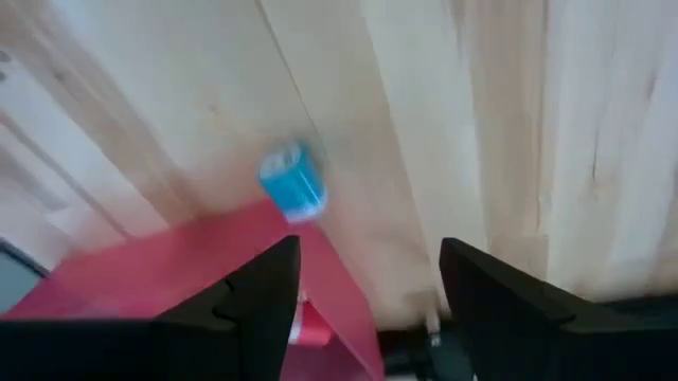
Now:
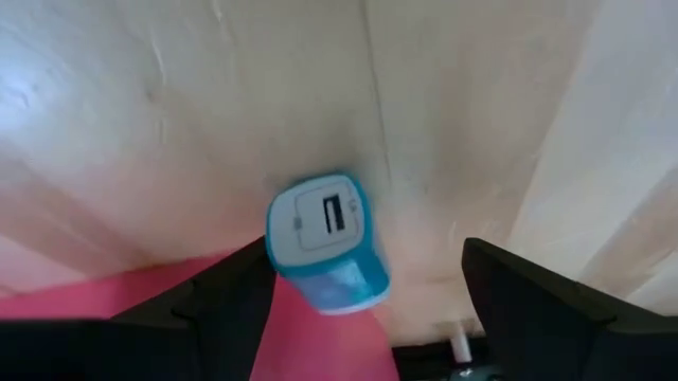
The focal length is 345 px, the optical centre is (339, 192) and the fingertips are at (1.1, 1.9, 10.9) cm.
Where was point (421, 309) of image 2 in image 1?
[393, 277]
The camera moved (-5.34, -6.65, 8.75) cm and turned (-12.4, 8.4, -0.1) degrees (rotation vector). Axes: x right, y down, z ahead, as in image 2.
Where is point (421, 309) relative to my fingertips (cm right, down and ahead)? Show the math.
Same point in image 1: (393, 277)
Lens distortion: small
Without the rotation = (393, 277) rotated by (12.4, -8.4, 0.1) degrees = (341, 200)
Parallax in y = 200 − 309 = -109 px
Pixels from centre = 200 − 192 = 8 px
Depth = (focal length × move down − pixels from centre × move ahead) / parallax = (345 × (-6.65) − 8 × 8.75) / (-109) = (-2294.25 − 70) / (-109) = -2364.25 / (-109) = 21.7 cm
Right of the camera = (x − centre x) × depth / focal length = (421 − 339) × 21.7 / 345 = 5.2 cm
Down from the camera = (y − centre y) × depth / focal length = (309 − 192) × 21.7 / 345 = 7.4 cm
Offset = (right, down, depth) − fingertips = (5.2, 7.4, 21.7) − (1.1, 1.9, 10.9) = (4.1, 5.5, 10.8) cm
Between the fingers? no
